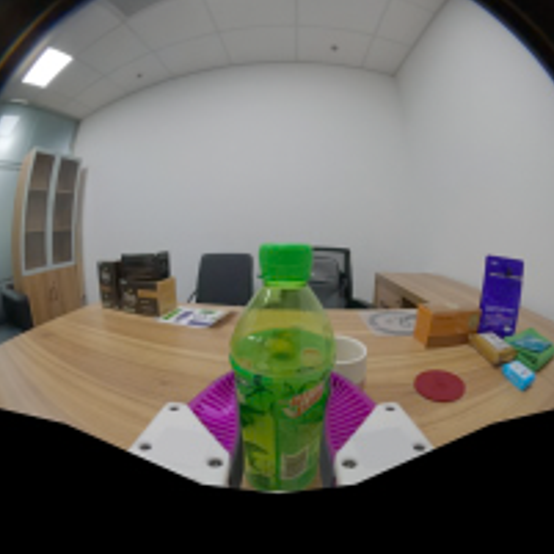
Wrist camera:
- How far from the camera would you say point [224, 249] is?
- About 1.77 m.
- What's the length of the vector from the wooden table located at [108, 354] to point [208, 183]? Not visible? Then just say "n/a".
- About 1.62 m.
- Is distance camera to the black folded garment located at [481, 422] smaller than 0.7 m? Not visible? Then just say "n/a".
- n/a
- closest to cam between point [128, 241] and point [442, 252]?
- Point [442, 252] is nearer the lens.
